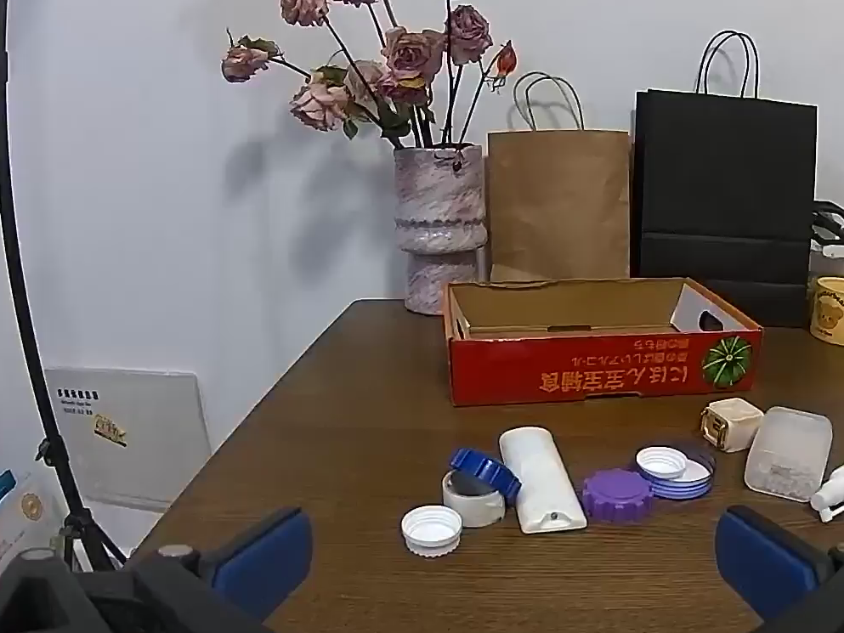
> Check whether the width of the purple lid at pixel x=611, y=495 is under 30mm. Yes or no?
No.
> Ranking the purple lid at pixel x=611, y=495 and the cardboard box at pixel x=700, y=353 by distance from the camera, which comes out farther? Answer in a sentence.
Between the purple lid at pixel x=611, y=495 and the cardboard box at pixel x=700, y=353, the greater distance from the camera belongs to the cardboard box.
